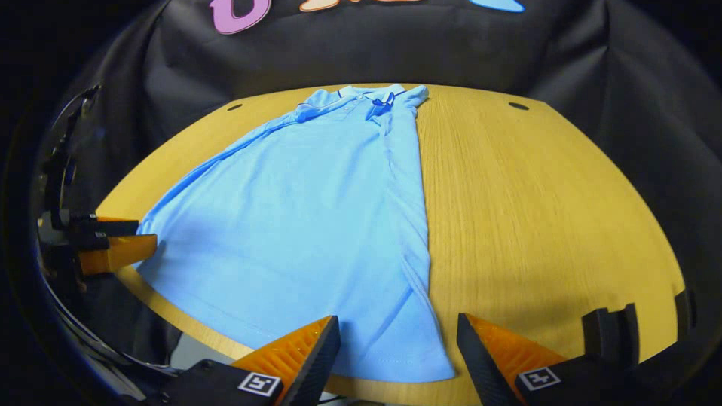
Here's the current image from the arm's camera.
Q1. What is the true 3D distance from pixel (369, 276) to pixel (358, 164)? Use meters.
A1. 0.163

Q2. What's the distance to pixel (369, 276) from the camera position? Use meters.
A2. 0.172

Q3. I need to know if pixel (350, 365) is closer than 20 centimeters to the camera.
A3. Yep

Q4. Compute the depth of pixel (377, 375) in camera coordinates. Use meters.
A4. 0.114

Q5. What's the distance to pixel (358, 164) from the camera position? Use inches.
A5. 11.3

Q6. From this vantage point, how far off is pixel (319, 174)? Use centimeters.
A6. 28.1

